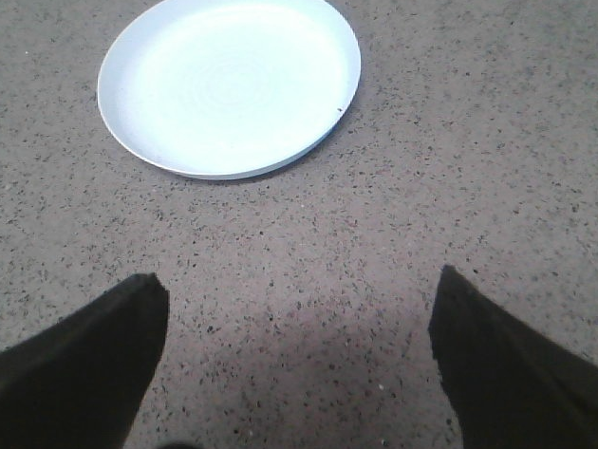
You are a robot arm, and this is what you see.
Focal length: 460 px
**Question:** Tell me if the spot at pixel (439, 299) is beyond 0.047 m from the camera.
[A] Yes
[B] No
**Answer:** [A] Yes

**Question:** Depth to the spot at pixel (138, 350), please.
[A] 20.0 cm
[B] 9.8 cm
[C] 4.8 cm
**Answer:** [B] 9.8 cm

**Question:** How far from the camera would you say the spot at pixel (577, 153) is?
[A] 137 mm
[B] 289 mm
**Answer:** [B] 289 mm

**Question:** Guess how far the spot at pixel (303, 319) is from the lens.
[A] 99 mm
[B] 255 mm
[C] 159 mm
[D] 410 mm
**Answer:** [B] 255 mm

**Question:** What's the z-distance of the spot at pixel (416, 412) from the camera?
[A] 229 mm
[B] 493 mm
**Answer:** [A] 229 mm

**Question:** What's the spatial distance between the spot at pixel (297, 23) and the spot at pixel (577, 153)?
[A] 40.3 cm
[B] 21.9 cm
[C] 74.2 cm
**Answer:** [B] 21.9 cm

